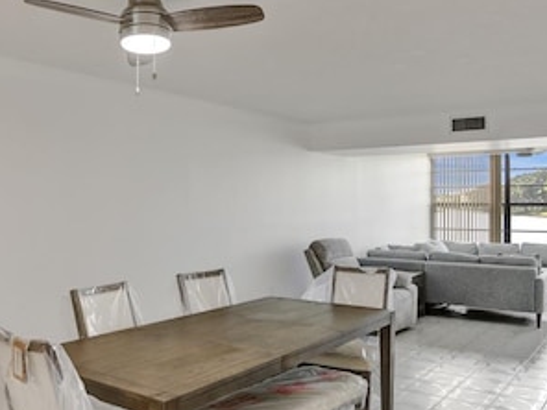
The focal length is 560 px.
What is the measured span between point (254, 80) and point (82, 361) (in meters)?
2.73

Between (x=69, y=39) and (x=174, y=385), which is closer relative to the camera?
(x=174, y=385)

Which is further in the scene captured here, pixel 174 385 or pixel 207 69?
pixel 207 69

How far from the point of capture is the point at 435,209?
10.6 m

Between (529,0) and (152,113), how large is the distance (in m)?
2.97

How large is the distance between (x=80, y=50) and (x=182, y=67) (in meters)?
0.76

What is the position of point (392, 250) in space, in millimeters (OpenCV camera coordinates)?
(1586, 614, 7783)

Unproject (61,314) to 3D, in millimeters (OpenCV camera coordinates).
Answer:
(-1521, 787, 3934)

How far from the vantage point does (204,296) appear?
3.68m

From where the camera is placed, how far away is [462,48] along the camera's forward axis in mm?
3594

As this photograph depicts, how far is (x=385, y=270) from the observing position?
12.7 ft

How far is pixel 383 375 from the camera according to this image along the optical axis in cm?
343

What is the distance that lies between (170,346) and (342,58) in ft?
7.31

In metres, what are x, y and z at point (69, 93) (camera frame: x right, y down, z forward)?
(-1.49, -0.81, 4.00)

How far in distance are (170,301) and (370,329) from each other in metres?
2.18

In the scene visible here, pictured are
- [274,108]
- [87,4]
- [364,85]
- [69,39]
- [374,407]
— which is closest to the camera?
[87,4]

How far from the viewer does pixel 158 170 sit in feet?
15.6

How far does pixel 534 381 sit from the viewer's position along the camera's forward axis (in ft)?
14.8

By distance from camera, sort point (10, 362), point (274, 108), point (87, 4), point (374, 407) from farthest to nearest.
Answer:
1. point (274, 108)
2. point (374, 407)
3. point (87, 4)
4. point (10, 362)

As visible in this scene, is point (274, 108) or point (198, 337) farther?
point (274, 108)

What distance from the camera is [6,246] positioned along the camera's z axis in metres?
3.60

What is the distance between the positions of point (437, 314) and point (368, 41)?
464 centimetres

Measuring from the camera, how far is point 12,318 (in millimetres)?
3639
